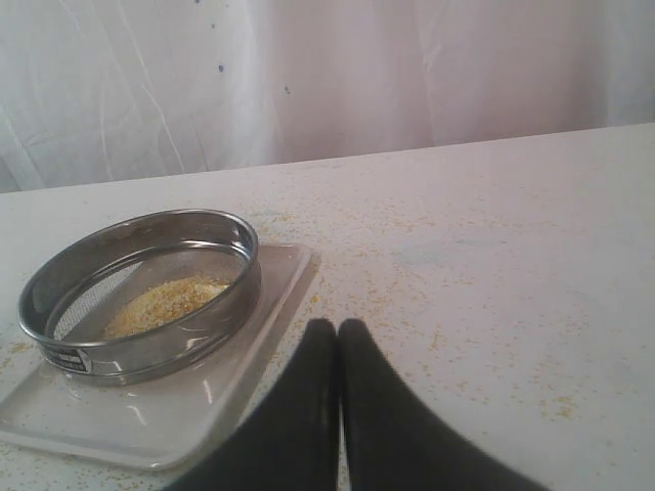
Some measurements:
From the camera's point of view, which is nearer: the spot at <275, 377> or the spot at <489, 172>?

The spot at <275, 377>.

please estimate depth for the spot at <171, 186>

76.7 centimetres.

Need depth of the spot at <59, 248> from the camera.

64.3 centimetres.

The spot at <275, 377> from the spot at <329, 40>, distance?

53.6 centimetres.

